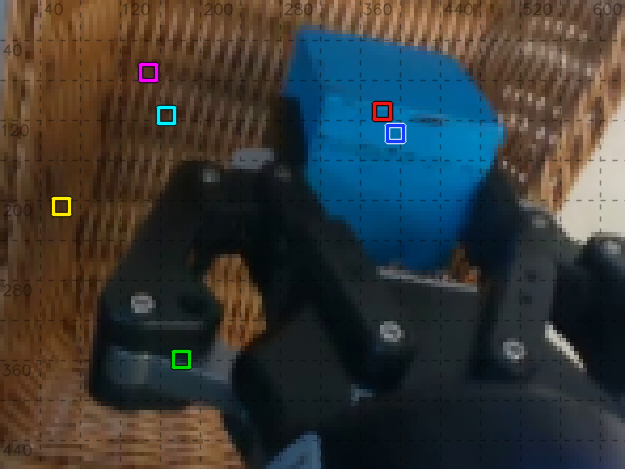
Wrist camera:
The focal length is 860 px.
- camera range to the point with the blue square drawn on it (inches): 8.0
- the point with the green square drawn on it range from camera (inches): 5.9
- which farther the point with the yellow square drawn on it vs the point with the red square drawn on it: point with the yellow square drawn on it
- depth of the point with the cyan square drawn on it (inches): 12.8
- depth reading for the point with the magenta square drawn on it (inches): 12.4
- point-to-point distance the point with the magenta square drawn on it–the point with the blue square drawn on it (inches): 5.6
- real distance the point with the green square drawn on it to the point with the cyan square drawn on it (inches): 7.5
